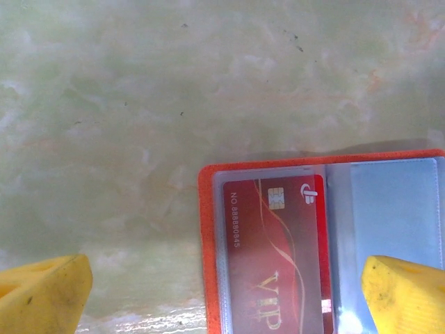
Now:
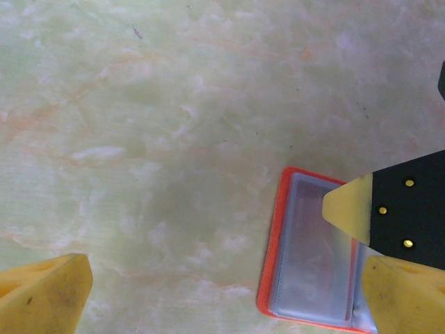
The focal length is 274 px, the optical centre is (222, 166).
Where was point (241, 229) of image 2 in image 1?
[119, 241]
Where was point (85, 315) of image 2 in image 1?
out of view
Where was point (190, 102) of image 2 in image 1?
[14, 74]
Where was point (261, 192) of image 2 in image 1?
[142, 186]
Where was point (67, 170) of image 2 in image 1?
out of view
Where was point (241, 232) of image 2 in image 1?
[119, 245]
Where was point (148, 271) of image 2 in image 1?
out of view
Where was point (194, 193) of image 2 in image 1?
[41, 203]
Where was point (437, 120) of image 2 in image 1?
[411, 37]
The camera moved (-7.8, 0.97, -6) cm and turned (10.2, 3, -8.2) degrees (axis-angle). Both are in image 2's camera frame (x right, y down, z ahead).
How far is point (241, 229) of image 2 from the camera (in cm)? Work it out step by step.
In image 1: (119, 241)
Lens distortion: small
With the camera's turn undone = (119, 241) rotated by (-10.2, -3, 8.2) degrees = (81, 281)
Parallax in x = 81 - 241 = -160 px
Pixels from centre = 81 - 222 = -141 px
Depth = (focal length · move right - pixels from centre · move ahead) / parallax = (274 · (-7.8) - (-141) · (-6)) / (-160) = (-2137.2 - 846) / (-160) = -2983.2 / (-160) = 18.6 cm
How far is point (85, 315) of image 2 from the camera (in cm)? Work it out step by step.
In image 1: out of view, so can't triangulate
Depth ≈ 15.4 cm
